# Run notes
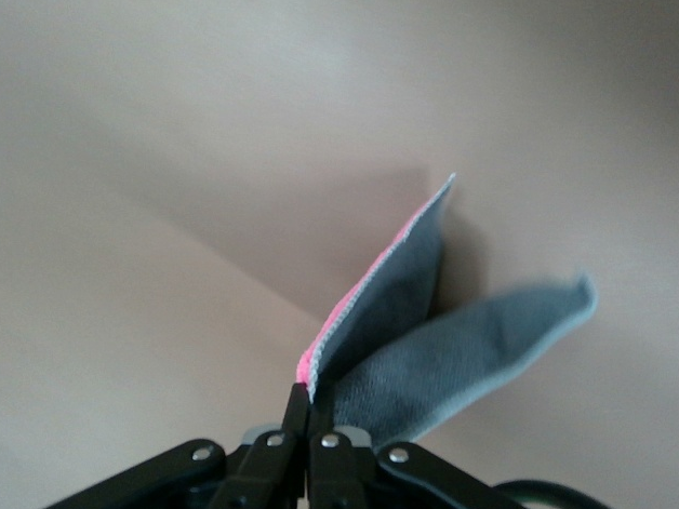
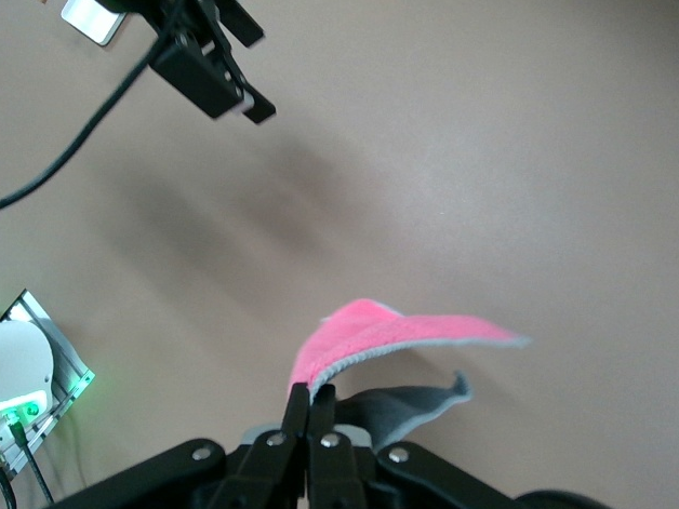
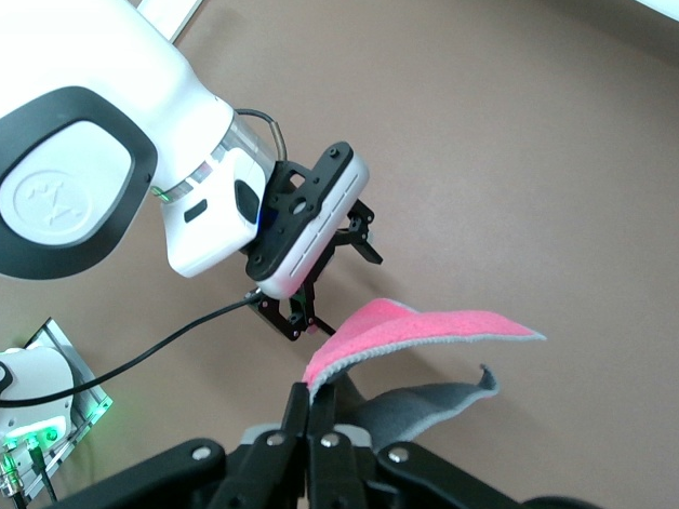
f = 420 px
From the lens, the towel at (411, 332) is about 185 mm away.
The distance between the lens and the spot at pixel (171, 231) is 290 mm.
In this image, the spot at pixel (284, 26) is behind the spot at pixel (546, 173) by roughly 148 mm.
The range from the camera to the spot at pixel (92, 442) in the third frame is 659 mm.
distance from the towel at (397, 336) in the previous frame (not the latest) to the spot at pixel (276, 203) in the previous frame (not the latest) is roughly 427 mm
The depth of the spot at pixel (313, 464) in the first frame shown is 105 mm.
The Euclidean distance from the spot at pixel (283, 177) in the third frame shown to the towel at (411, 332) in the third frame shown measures 176 mm.
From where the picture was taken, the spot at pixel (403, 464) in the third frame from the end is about 104 mm away.
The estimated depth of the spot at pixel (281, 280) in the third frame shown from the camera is 282 mm.
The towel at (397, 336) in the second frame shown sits 185 mm from the camera.
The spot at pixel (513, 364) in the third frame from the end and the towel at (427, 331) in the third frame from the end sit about 65 mm from each other.
